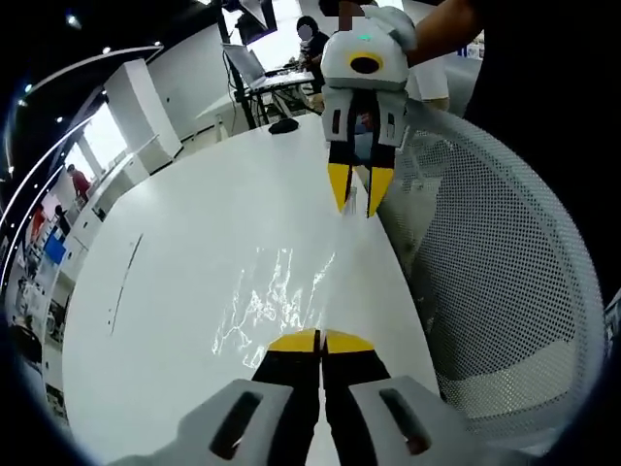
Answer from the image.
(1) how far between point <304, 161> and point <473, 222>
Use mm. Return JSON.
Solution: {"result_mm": 366}
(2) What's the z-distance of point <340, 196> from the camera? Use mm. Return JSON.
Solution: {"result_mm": 188}
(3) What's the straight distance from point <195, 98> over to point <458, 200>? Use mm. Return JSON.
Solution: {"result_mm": 5081}
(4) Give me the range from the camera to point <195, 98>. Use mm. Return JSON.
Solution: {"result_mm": 3223}
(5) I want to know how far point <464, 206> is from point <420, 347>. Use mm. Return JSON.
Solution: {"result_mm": 165}
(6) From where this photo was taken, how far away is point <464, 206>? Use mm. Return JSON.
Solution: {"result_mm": 190}
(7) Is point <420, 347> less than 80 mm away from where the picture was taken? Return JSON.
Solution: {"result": false}
